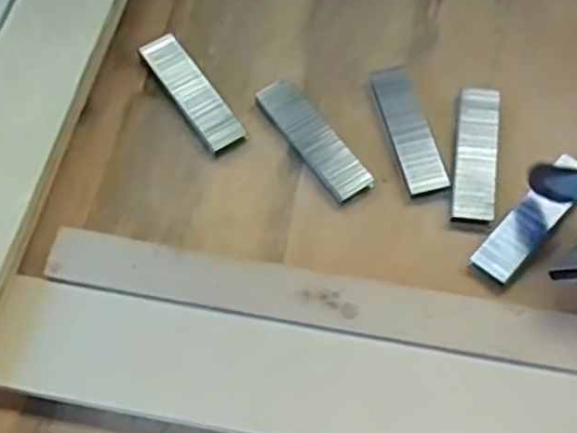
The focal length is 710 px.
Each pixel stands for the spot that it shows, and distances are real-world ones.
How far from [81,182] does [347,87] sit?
0.20 meters

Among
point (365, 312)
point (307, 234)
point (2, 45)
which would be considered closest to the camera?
point (365, 312)

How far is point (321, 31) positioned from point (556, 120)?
185 millimetres

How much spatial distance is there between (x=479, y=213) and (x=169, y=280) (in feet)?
0.67

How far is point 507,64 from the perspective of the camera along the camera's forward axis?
1.710 feet

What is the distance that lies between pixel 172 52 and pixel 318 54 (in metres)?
0.11

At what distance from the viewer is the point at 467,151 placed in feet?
1.58

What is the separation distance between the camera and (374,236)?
1.517 feet

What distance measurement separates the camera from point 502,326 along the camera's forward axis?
40.7cm

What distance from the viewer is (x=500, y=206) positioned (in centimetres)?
46.4

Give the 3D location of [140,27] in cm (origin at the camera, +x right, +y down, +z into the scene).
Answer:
(-10.9, -13.9, 56.3)

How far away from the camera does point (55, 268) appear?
0.45 m

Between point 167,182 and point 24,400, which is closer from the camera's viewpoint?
point 24,400

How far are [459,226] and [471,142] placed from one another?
0.06 metres

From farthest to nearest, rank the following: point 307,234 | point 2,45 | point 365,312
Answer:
point 2,45 > point 307,234 > point 365,312

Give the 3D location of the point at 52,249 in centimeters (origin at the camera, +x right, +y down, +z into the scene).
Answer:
(-14.7, 2.2, 45.5)

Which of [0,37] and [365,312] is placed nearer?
[365,312]

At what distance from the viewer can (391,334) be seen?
0.41 metres

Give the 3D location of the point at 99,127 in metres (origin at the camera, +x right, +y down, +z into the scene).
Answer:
(-0.131, -0.060, 0.515)

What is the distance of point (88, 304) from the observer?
0.44 metres

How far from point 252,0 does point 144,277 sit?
249 mm

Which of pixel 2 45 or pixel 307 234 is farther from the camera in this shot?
pixel 2 45

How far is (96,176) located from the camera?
498 millimetres
